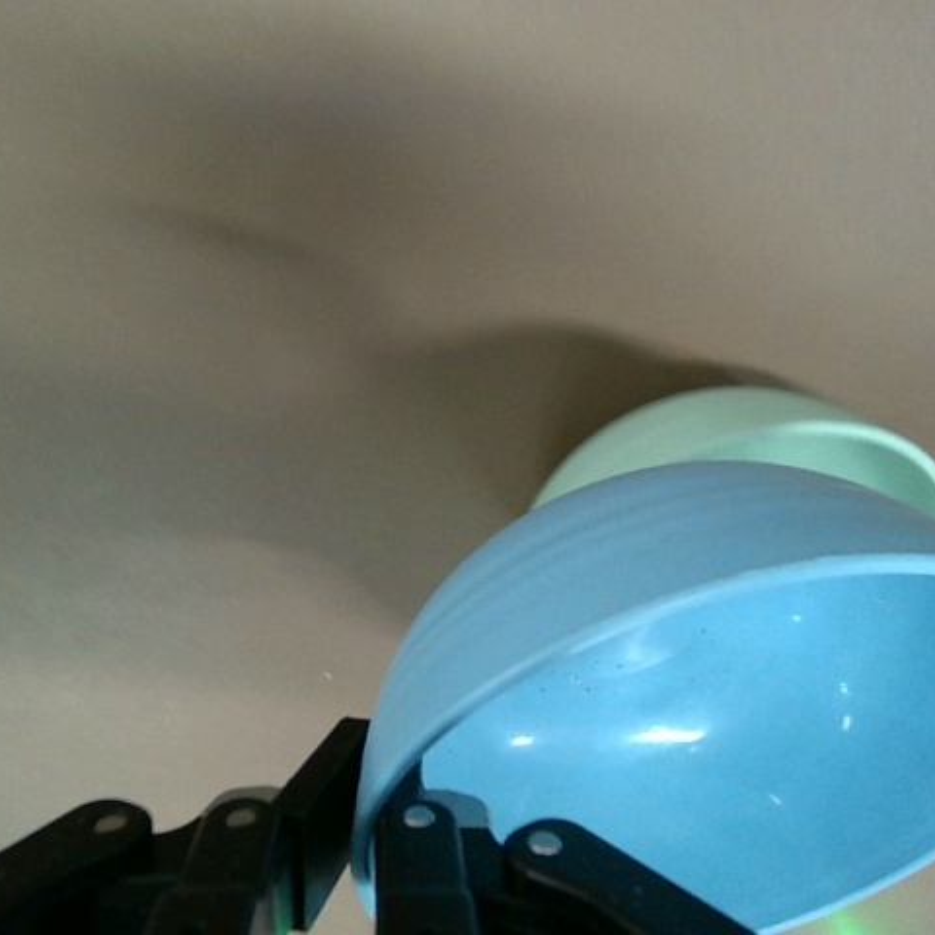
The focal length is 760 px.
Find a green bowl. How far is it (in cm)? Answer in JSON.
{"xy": [801, 439], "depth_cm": 22.2}
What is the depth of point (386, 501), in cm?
25.8
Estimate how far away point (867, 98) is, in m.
0.197
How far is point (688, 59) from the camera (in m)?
0.186
